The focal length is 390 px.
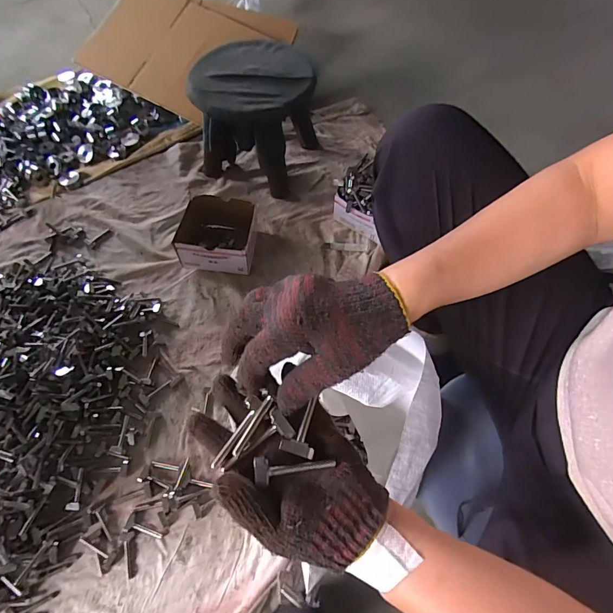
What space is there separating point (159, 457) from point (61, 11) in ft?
5.373

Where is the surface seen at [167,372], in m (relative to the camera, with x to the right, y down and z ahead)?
(-0.257, 0.122, 0.717)

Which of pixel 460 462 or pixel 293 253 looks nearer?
pixel 460 462

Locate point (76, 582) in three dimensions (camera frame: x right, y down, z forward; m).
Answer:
(-0.335, 0.402, 0.571)

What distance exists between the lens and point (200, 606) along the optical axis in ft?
1.810

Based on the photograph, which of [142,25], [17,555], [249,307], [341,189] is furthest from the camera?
[142,25]

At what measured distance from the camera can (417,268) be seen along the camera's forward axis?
29.6 cm

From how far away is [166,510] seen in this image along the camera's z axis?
1.995 feet

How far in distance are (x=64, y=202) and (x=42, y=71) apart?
2.524ft

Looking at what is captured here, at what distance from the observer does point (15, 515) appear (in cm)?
58.7

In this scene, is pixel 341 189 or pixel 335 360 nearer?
pixel 335 360

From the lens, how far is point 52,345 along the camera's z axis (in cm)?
69.3

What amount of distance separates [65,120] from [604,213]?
122.6 centimetres

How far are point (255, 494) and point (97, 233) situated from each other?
80.4 cm

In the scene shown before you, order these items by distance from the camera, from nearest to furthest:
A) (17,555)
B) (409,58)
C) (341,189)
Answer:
(17,555)
(341,189)
(409,58)

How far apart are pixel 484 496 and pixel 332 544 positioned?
271mm

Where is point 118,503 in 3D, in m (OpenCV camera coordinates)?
(-0.296, 0.309, 0.615)

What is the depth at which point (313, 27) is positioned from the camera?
1238 millimetres

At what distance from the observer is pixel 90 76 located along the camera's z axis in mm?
1133

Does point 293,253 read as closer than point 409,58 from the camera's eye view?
Yes

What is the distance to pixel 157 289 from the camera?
80.9cm

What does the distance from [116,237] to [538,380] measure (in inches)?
33.32

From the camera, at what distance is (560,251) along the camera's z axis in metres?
0.318
